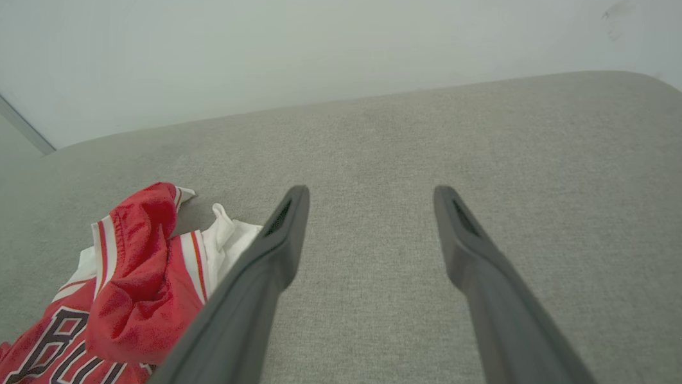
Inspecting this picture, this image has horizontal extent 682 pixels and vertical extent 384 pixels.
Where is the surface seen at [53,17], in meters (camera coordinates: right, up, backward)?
(-0.599, 0.362, -0.648)

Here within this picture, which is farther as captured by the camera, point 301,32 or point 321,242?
point 301,32

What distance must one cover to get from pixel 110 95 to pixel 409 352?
884 millimetres

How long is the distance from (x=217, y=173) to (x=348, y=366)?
0.28 metres

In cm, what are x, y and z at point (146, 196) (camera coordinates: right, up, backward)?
(-17.2, -0.3, -28.8)

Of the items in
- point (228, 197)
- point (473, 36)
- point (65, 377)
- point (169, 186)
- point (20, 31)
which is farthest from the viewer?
point (20, 31)

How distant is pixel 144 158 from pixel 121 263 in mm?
287

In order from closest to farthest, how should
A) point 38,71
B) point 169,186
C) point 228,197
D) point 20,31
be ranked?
point 169,186
point 228,197
point 20,31
point 38,71

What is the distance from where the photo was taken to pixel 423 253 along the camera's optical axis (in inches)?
9.89

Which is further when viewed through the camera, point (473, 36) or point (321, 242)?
point (473, 36)

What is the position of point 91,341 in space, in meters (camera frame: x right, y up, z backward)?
(-0.159, -0.095, -0.210)

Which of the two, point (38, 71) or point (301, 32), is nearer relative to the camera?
point (301, 32)

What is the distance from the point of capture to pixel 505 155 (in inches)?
12.10

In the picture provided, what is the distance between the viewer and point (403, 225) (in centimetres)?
27.5

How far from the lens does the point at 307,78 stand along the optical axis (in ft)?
2.17

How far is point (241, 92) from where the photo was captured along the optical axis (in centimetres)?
70.8

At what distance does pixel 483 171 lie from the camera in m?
0.30

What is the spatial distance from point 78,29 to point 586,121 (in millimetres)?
932

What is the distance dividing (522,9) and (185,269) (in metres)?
0.64

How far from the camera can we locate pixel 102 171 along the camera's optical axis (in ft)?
1.61

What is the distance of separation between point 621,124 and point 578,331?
0.840 ft

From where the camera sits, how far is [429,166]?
0.32 meters

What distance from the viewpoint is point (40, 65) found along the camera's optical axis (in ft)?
2.42
